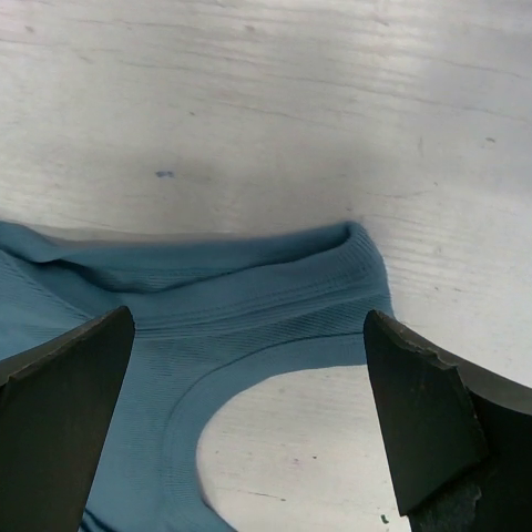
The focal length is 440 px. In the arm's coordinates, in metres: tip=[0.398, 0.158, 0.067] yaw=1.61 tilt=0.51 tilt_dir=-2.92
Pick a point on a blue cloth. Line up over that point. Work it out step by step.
Blue cloth: pixel (232, 315)
Spot straight below the gripper: (262, 268)
Error right in the image: about -0.015 m
Error up in the image: about -0.024 m
Image right, in the arm's axes = (cos(yaw), sin(yaw)) = (cos(1.61), sin(1.61)) = (-0.039, 0.999)
Image up, in the arm's axes = (-sin(yaw), cos(yaw)) = (-0.999, -0.039)
Move = error right * image right + error up * image up = -0.015 * (-0.039, 0.999) + (-0.024) * (-0.999, -0.039) = (0.025, -0.014) m
New position = tip + move = (0.398, 0.158) + (0.025, -0.014) = (0.423, 0.144) m
Length of the move = sqrt(0.025^2 + (-0.014)^2) = 0.029 m
Lined up before moving (within 0.02 m)? 0.029 >= 0.02, so no
